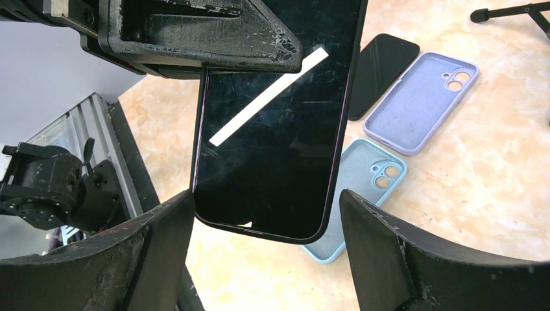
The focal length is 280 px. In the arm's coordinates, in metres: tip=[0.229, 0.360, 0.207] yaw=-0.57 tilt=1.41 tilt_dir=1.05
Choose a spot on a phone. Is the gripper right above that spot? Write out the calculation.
Phone: at (279, 130)
Going straight down, the gripper lands at: (267, 196)
Error right in the picture ≈ 0.013 m
Error up in the picture ≈ 0.022 m
Picture right, in the arm's axes = (cos(yaw), sin(yaw)) = (cos(-0.57), sin(-0.57)) = (0.842, -0.540)
Picture up, in the arm's axes = (-sin(yaw), cos(yaw)) = (0.540, 0.842)
Move = error right × picture right + error up × picture up = 0.013 × (0.842, -0.540) + 0.022 × (0.540, 0.842) = (0.023, 0.012) m
New position = tip + move = (0.229, 0.360) + (0.023, 0.012) = (0.252, 0.372) m
Distance to move = √(0.023² + 0.012²) = 0.026 m
Lined up (within 0.02 m)? 0.026 ≥ 0.02, so no
